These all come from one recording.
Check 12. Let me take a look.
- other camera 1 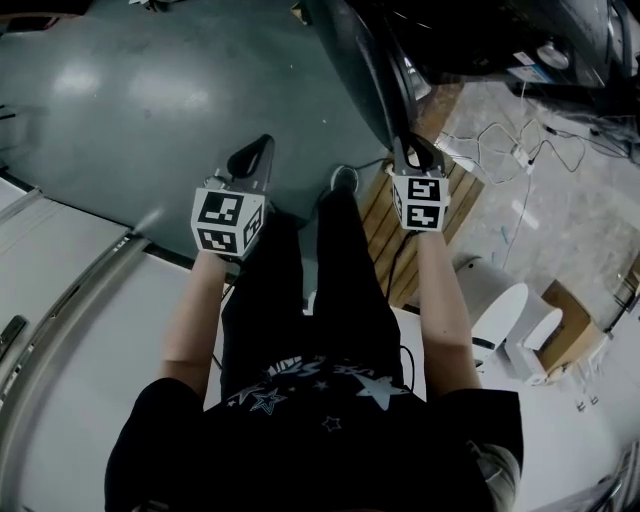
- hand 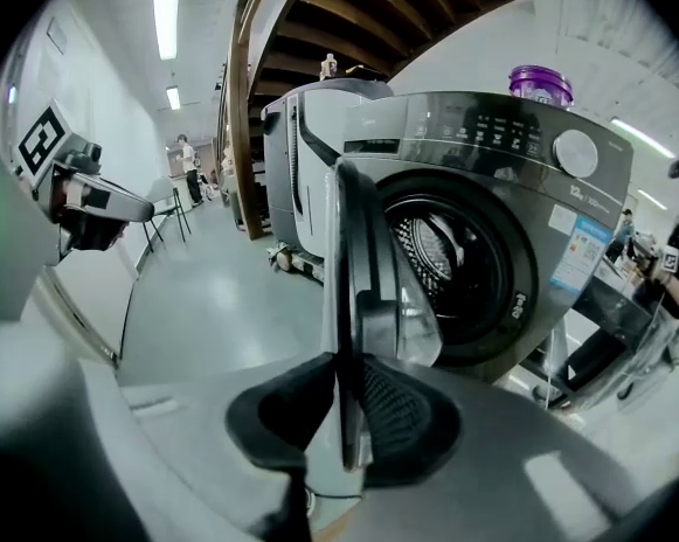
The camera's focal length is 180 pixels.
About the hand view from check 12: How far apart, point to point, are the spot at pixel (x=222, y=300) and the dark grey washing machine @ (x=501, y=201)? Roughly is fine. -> They're about 1335 mm apart.
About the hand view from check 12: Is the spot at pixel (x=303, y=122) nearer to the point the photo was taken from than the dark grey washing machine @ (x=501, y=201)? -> no
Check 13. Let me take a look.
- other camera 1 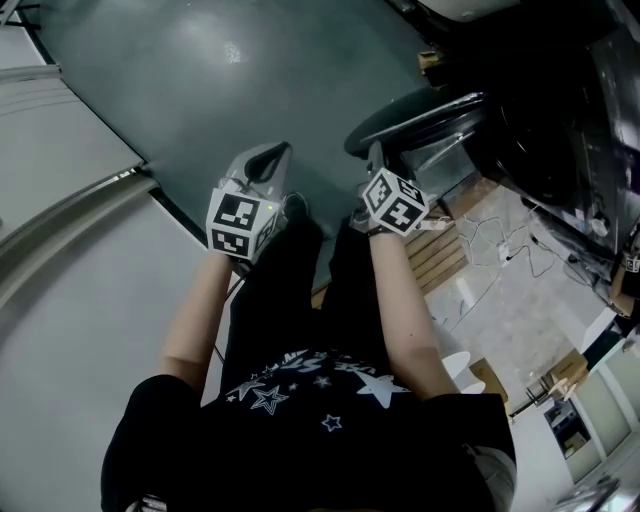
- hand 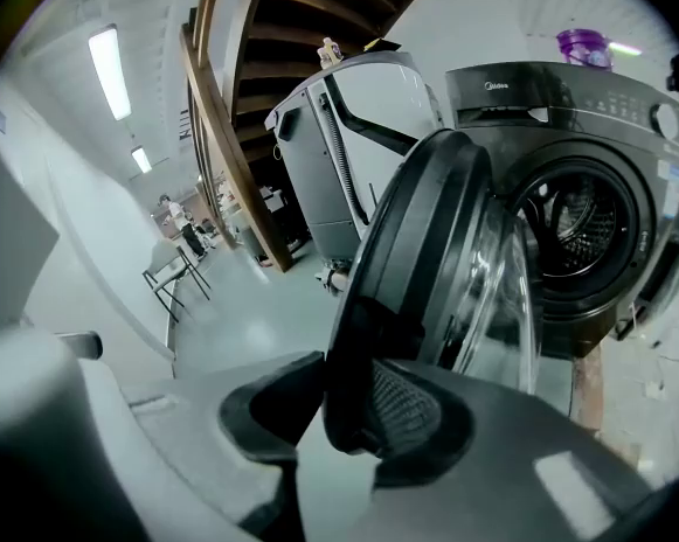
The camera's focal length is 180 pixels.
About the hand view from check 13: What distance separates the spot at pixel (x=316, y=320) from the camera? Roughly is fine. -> Looks like 1009 mm.
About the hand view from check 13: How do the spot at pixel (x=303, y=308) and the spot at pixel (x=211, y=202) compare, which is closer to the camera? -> The spot at pixel (x=303, y=308) sits closer.
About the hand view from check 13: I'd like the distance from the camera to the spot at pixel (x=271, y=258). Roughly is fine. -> It's about 1520 mm away.
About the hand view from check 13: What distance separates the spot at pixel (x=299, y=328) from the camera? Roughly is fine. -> 1002 mm, roughly.
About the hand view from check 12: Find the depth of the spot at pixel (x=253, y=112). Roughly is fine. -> It's about 1194 mm away.
